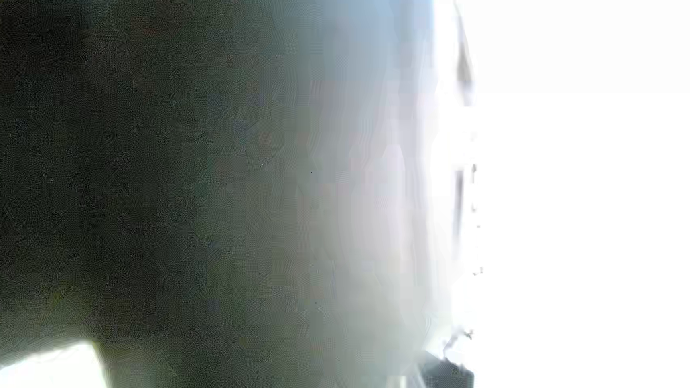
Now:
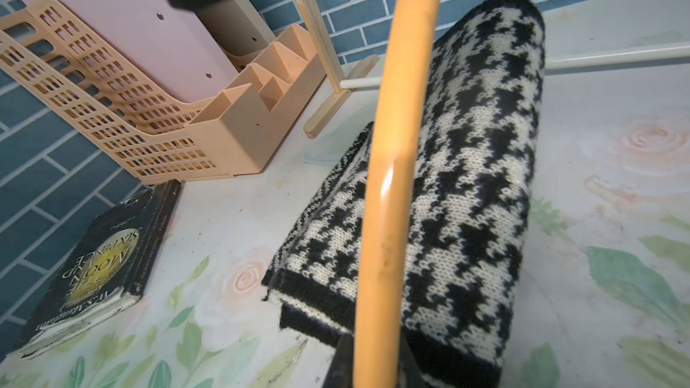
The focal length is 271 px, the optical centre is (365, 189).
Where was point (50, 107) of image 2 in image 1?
out of view
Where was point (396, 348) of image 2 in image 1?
moved
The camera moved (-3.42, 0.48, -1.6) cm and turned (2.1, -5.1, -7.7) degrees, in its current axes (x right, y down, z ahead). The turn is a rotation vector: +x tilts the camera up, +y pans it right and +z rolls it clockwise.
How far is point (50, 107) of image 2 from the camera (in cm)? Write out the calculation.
In image 1: out of view, so can't triangulate
Depth by eye ≈ 43.1 cm
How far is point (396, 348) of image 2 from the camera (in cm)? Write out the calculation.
In image 1: it moved, so can't triangulate
Depth by eye ≈ 6.7 cm
